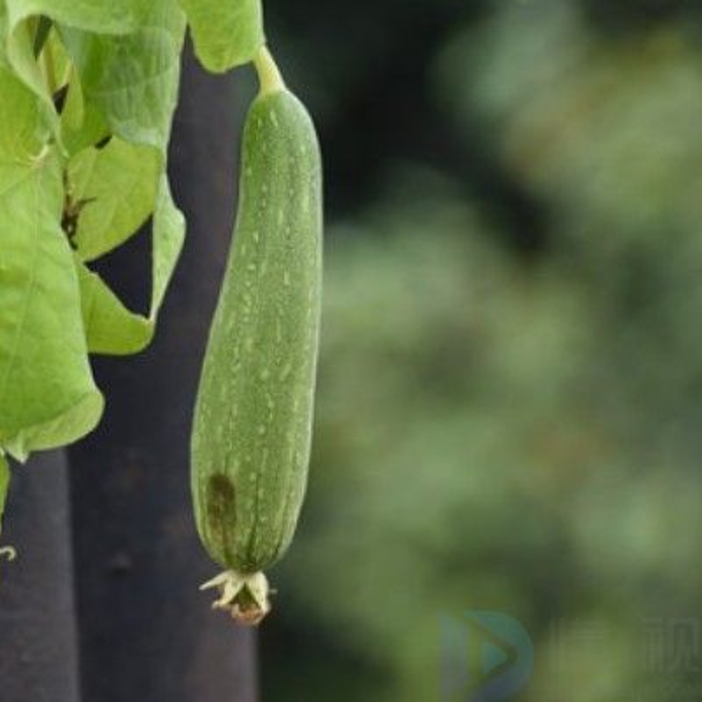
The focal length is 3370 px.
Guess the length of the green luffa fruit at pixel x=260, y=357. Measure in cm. Maybe 18.7 centimeters.
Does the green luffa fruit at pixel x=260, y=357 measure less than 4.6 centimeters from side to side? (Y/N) Y
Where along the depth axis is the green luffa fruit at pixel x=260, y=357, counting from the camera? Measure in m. Estimated at 1.117 meters.
